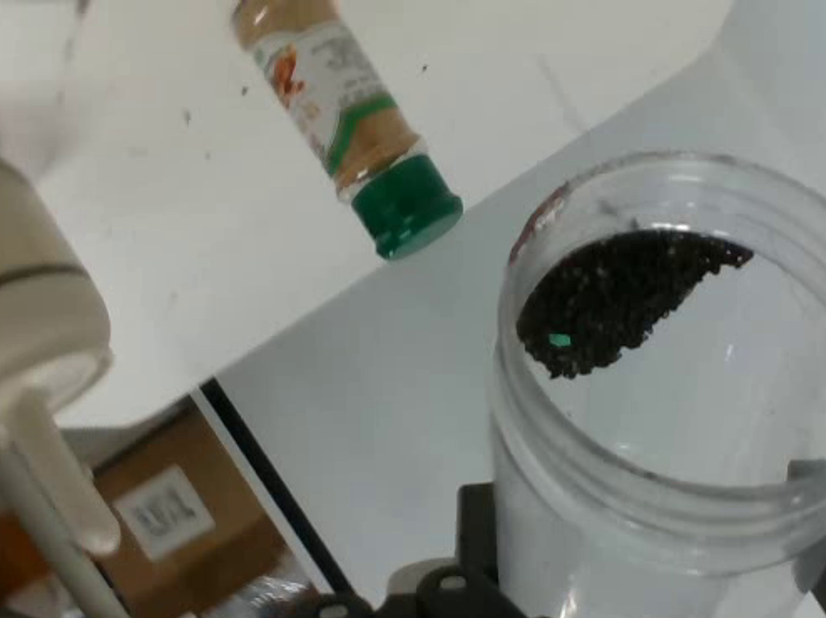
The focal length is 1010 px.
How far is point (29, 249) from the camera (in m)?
0.324
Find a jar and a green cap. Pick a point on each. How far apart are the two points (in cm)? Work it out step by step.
Jar: at (325, 82), depth ≈ 35.1 cm
Green cap: at (407, 207), depth ≈ 34.9 cm
Offset across the image ≈ 5.2 cm
Depth offset = 35.1 - 34.9 = 0.2 cm
Total distance = sqrt(offset across the image^2 + depth offset^2) = sqrt(5.2^2 + 0.2^2) = 5.2 cm
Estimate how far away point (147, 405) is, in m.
0.823
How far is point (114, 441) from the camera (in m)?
1.317
